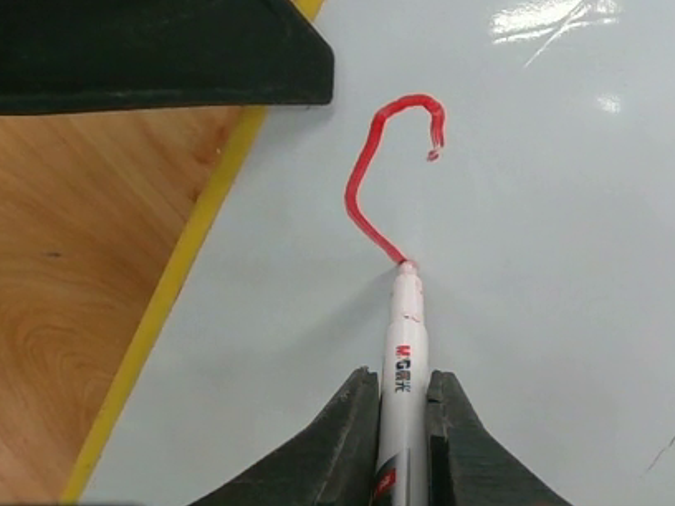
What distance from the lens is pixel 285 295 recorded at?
196mm

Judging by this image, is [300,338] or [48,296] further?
[48,296]

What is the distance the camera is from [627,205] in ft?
0.57

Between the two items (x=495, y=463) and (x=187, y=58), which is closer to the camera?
(x=495, y=463)

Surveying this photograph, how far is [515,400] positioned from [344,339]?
2.11 inches

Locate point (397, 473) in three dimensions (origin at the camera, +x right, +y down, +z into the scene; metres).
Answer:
(0.010, 0.036, 0.115)

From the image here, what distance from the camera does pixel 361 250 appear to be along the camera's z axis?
0.613ft

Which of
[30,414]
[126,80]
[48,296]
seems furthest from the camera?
[48,296]

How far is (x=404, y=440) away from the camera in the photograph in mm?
122

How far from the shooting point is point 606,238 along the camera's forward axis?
0.583 feet

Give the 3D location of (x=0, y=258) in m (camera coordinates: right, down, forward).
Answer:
(-0.138, 0.003, 0.316)

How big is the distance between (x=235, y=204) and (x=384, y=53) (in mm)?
53

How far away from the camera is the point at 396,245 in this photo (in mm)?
185

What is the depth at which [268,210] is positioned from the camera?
185 mm

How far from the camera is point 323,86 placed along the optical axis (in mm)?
164

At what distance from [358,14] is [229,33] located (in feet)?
0.10

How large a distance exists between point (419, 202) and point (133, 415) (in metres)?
0.11

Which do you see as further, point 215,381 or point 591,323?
point 215,381

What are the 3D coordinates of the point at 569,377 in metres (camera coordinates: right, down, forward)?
(0.067, 0.036, 0.198)

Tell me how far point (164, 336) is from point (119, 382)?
0.02m

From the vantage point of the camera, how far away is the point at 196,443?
8.73 inches

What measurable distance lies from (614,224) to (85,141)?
0.26 meters

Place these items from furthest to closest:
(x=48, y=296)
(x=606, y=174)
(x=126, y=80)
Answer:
(x=48, y=296), (x=606, y=174), (x=126, y=80)
